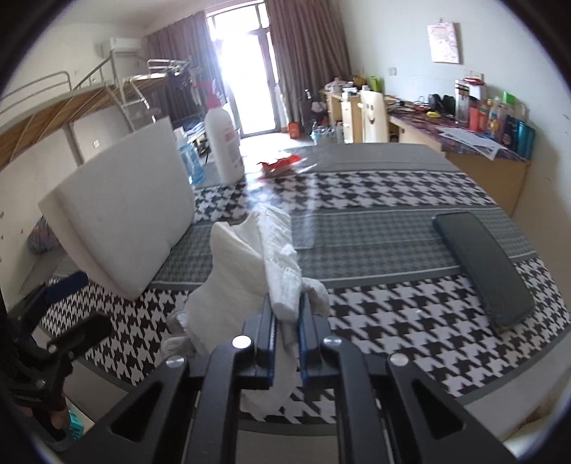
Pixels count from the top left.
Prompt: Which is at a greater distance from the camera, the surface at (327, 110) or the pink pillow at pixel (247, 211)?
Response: Can't see any pink pillow

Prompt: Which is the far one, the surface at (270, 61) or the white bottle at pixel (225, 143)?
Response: The surface at (270, 61)

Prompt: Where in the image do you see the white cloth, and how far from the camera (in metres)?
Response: (249, 264), 0.132 m

